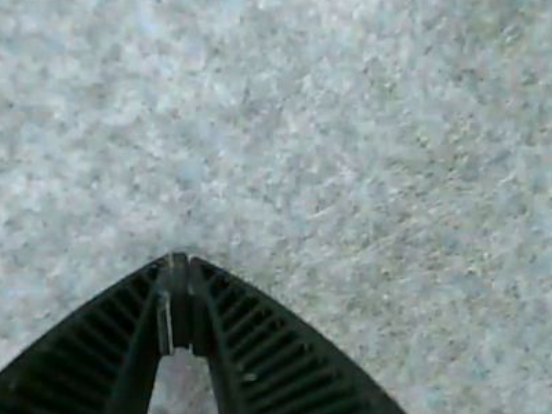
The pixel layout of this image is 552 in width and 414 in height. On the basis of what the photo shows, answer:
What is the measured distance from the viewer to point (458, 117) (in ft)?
0.420

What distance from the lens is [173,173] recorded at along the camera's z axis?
11.5 cm

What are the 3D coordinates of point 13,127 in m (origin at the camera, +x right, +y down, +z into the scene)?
(-0.046, -0.014, 0.105)

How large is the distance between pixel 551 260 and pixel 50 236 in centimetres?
10.6

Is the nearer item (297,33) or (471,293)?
(297,33)

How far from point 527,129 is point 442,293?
3.8 cm

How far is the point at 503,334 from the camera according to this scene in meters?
0.148

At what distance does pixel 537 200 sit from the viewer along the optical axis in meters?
0.140

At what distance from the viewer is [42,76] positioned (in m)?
0.103

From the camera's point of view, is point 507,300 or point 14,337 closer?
point 14,337

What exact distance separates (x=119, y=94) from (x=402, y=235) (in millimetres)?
64

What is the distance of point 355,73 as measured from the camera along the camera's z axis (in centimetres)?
11.9

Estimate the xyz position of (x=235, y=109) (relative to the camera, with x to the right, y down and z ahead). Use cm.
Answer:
(-0.7, -1.8, 11.5)

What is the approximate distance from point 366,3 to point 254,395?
7.1 centimetres

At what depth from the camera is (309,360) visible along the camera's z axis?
97 mm

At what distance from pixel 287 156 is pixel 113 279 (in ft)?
0.134

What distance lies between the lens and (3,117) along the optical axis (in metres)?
0.104

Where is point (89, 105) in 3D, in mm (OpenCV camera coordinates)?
(-33, -18, 107)

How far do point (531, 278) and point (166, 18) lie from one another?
97 millimetres

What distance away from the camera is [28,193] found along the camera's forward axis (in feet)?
0.358
